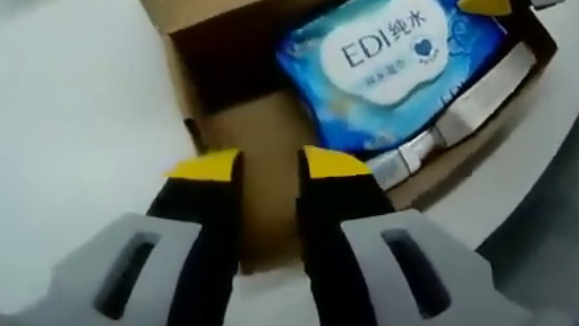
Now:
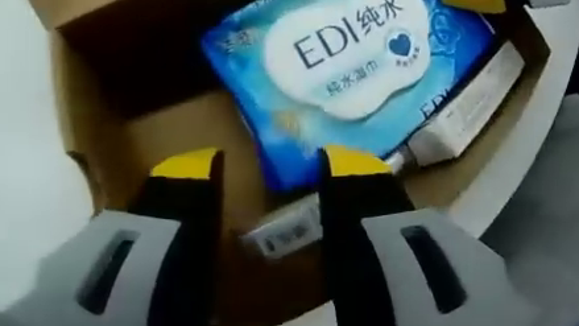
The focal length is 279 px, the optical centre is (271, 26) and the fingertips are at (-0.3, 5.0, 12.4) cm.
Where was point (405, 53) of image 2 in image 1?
[427, 54]
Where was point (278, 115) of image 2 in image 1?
[331, 102]
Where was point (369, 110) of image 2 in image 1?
[399, 98]
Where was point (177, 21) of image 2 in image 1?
[256, 32]
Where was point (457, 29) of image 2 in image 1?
[473, 33]
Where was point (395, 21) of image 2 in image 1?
[419, 29]
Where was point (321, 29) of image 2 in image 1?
[362, 38]
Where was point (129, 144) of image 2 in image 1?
[217, 130]
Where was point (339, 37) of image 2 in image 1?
[375, 43]
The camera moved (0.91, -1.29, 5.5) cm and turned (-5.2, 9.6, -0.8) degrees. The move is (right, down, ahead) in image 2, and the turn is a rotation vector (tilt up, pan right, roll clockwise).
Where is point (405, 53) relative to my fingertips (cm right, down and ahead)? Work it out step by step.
In image 1: (427, 54)
Lens distortion: too large to triangulate
Depth by eye ≈ 15.3 cm
Right of the camera ≈ 8.0 cm
Down from the camera ≈ 1.6 cm
Offset = (right, down, depth) - fingertips = (8.0, 1.6, 15.3) - (-0.3, 5.0, 12.4) = (8.3, -3.4, 2.9) cm
Is that point where the fingertips would close? no
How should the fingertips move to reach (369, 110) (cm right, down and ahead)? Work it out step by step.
In image 1: (399, 98)
Lens distortion: large, but it has little effect on this depth
With the camera's turn undone = (399, 98) rotated by (5.2, -9.6, 0.8) degrees = (343, 69)
Parallax in y = 69 - 110 = -41 px
Pixels from centre = 69 - 26 = 43 px
Depth = (focal length × move down - pixels from centre × move ahead) / parallax = (279 × (-1.29) - 43 × 5.5) / (-41) = (-359.91 - 236.5) / (-41) = -596.41 / (-41) = 14.5 cm
Right of the camera ≈ 5.5 cm
Down from the camera ≈ 4.7 cm
Offset = (right, down, depth) - fingertips = (5.5, 4.7, 14.5) - (-0.3, 5.0, 12.4) = (5.8, -0.3, 2.1) cm
Is that point where the fingertips would close? no
